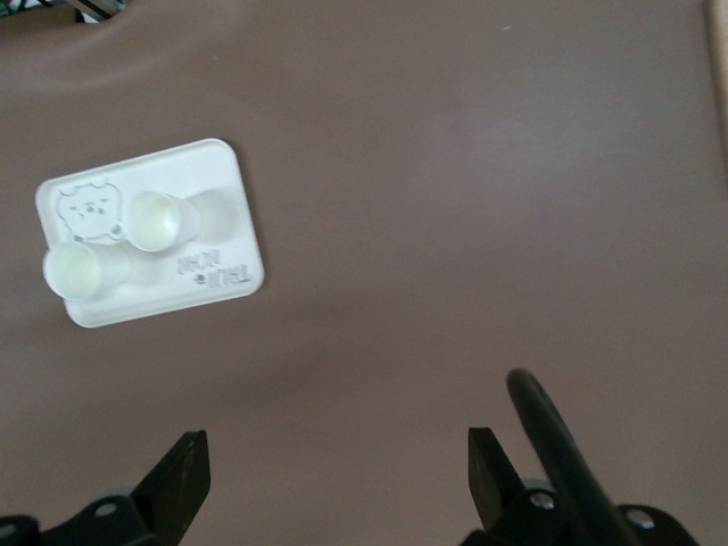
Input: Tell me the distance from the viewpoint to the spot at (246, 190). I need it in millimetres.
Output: 610
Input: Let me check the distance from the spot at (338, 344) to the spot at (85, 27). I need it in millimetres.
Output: 560
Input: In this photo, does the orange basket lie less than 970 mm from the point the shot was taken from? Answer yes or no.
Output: Not visible.
